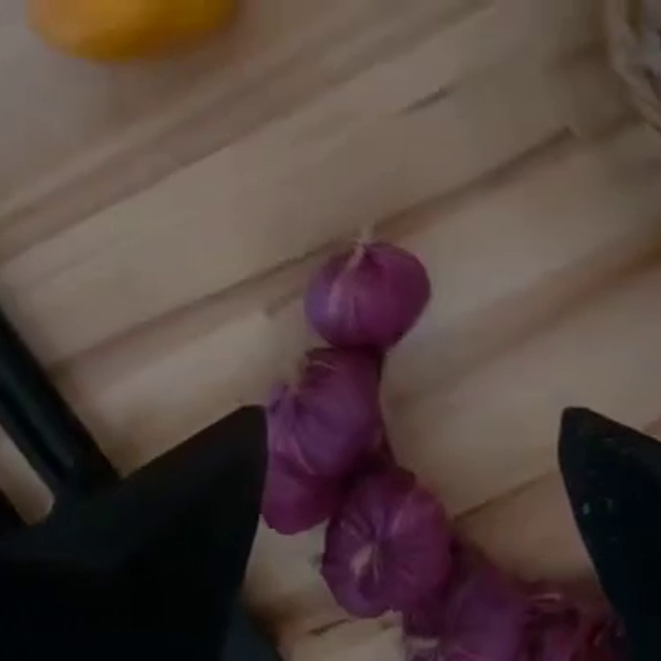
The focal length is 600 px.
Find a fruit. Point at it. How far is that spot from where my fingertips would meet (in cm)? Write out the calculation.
Where the fingertips would meet: at (422, 439), depth ≈ 11.0 cm
Fruit: at (109, 30), depth ≈ 19.2 cm
Forward = object depth - fingertip depth = 19.2 - 11.0 = 8.2 cm
Right of the fingertips ≈ -9.4 cm
Down from the fingertips ≈ -11.9 cm
Distance = √(forward² + right² + down²) = √(8.2² + (-9.4)² + (-11.9)²) = 17.2 cm
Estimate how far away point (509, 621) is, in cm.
23.5
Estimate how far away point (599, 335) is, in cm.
27.2
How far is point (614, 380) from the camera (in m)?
0.28
